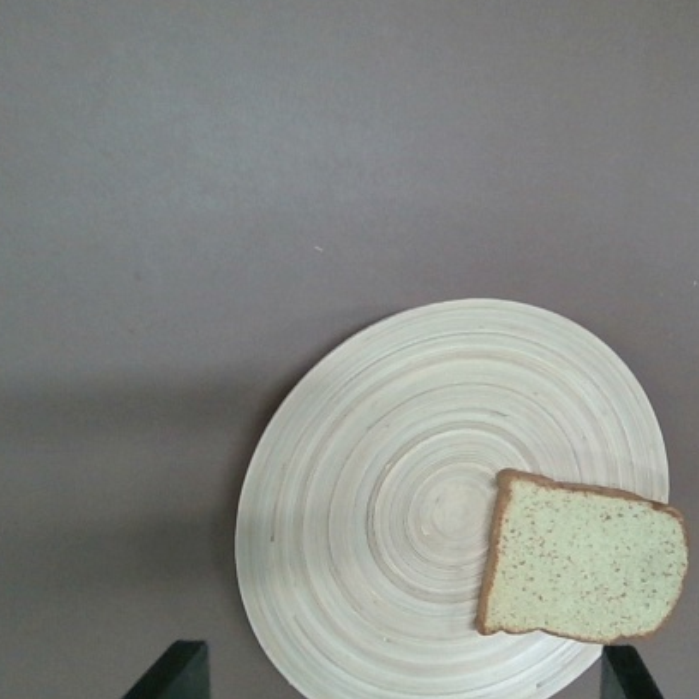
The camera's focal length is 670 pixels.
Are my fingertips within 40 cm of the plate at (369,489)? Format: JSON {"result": true}
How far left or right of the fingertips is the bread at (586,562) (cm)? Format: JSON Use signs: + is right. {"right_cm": 10.7}
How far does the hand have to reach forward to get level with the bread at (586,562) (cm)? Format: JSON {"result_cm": 29.7}
